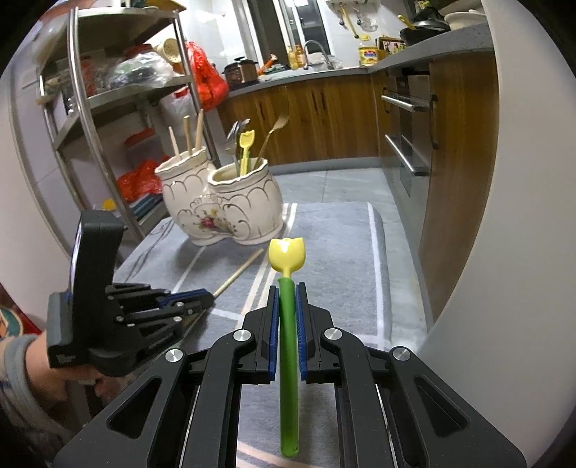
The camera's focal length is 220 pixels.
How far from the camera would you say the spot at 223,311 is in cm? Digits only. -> 21.8
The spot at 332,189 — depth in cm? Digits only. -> 143.8
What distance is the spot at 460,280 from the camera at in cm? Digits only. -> 20.6
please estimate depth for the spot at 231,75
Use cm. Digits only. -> 137.1
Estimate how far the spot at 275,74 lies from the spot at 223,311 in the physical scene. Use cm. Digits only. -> 218.1
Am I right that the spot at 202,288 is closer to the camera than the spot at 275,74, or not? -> Yes
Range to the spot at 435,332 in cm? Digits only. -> 26.8
